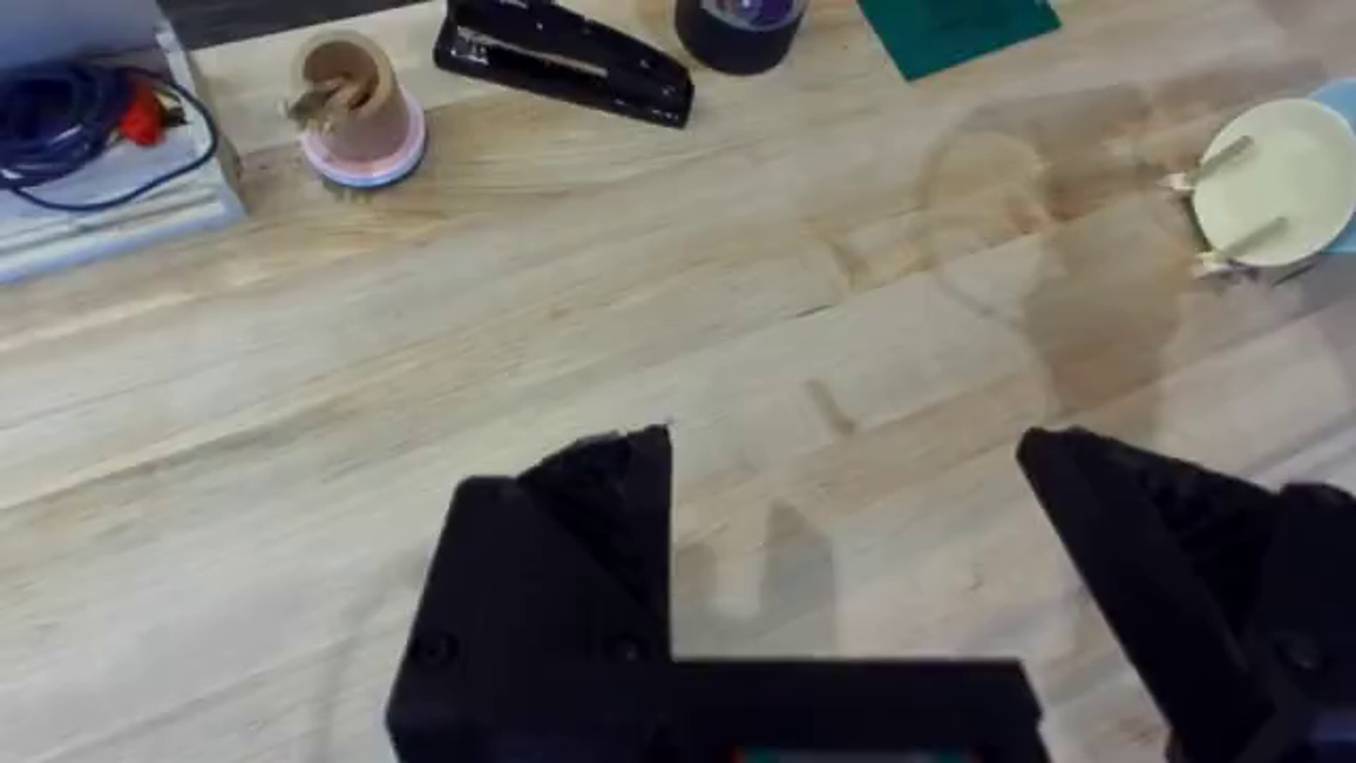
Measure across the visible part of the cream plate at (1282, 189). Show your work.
Real span ≈ 11.4 cm
Edges: (1274, 102), (1274, 265)
Apparent span = 265 - 102 = 163 px
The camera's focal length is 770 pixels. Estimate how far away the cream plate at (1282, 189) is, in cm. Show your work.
Distance from the camera = focal length × real span / apparent span = 770 × 11.4 / 163 = 53.9 cm
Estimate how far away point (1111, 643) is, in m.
0.51
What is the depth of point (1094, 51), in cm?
64.9
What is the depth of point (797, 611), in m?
0.48
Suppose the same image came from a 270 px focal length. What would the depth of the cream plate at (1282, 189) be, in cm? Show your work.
Distance from the camera = focal length × real span / apparent span = 270 × 11.4 / 163 = 18.9 cm
